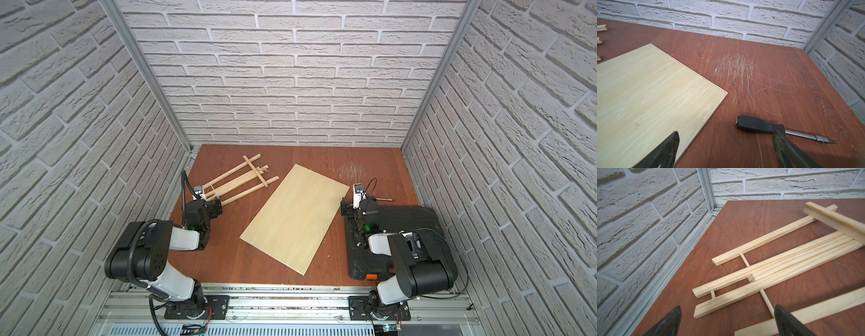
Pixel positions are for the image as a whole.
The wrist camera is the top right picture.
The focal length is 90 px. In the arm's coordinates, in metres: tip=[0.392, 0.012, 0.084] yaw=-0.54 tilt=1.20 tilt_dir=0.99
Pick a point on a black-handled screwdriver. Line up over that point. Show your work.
Black-handled screwdriver: pixel (758, 124)
Spot straight below the gripper: (722, 149)
Error right in the image ≈ 0.060 m
Error up in the image ≈ 0.034 m
Image right, in the arm's axes = (cos(yaw), sin(yaw)) = (cos(-0.54), sin(-0.54)) = (0.858, -0.514)
Image up, in the arm's axes = (-sin(yaw), cos(yaw)) = (0.514, 0.858)
Move = error right × image right + error up × image up = 0.060 × (0.858, -0.514) + 0.034 × (0.514, 0.858) = (0.069, -0.002) m
New position = tip + move = (0.392, 0.012) + (0.069, -0.002) = (0.461, 0.010) m
Distance to move = √(0.069² + (-0.002)²) = 0.069 m
Lined up before the move (within 0.02 m)? 0.069 ≥ 0.02, so no
